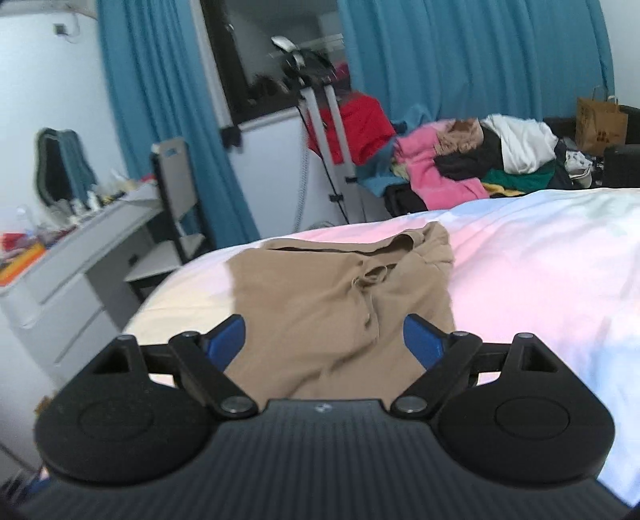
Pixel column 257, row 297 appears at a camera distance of 39.6 centimetres.
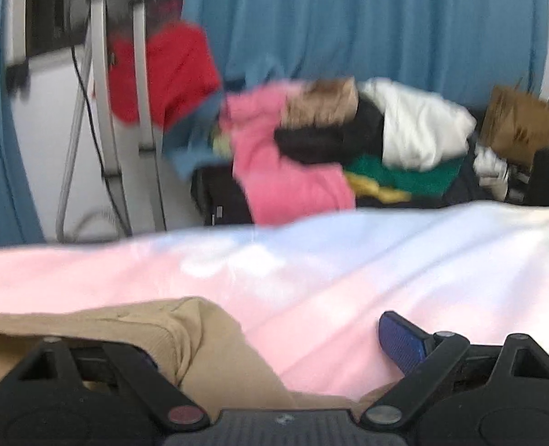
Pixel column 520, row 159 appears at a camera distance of 104.3 centimetres.
